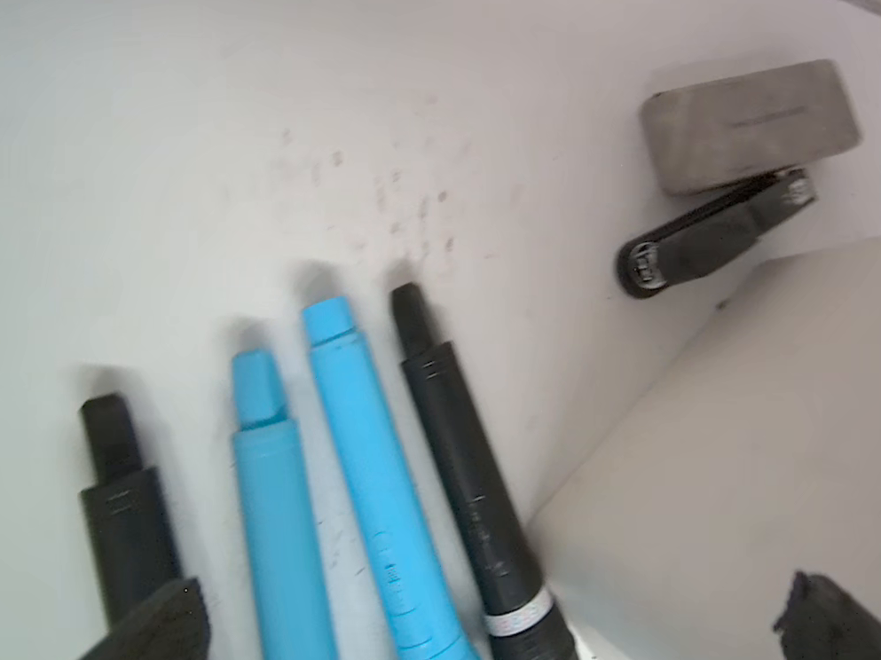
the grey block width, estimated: 6.4 centimetres
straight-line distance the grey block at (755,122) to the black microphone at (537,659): 33.7 centimetres
